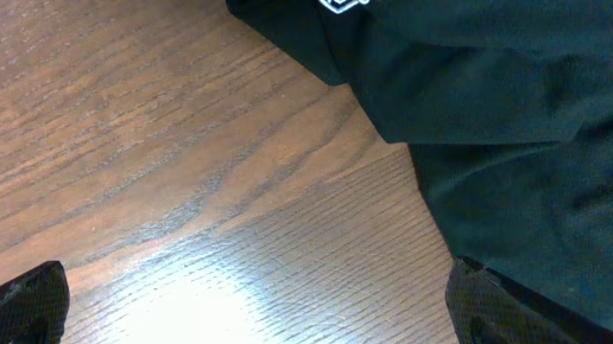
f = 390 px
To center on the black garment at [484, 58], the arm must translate right.
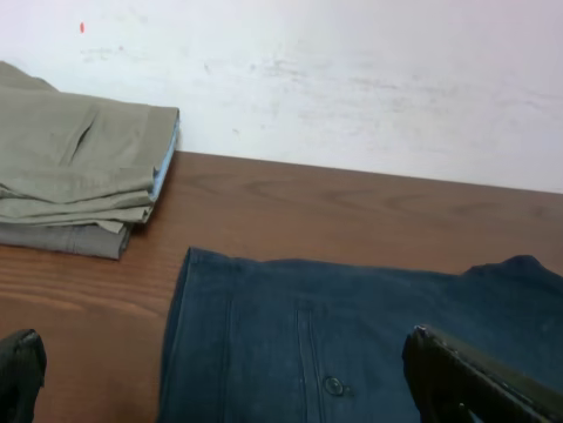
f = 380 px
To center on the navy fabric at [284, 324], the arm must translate right.
